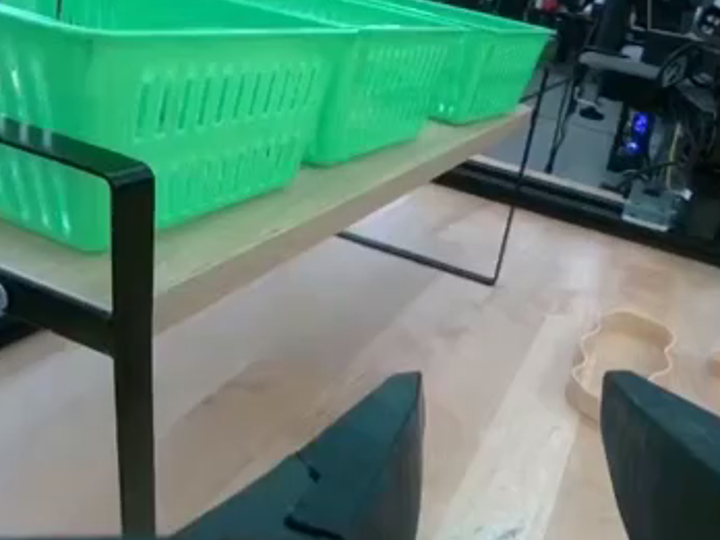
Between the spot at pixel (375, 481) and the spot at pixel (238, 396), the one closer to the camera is the spot at pixel (375, 481).
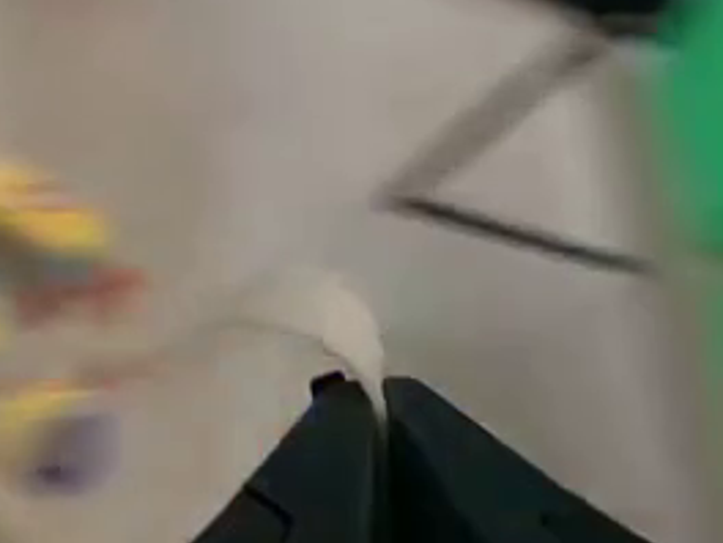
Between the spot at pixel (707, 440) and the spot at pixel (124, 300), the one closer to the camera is the spot at pixel (124, 300).
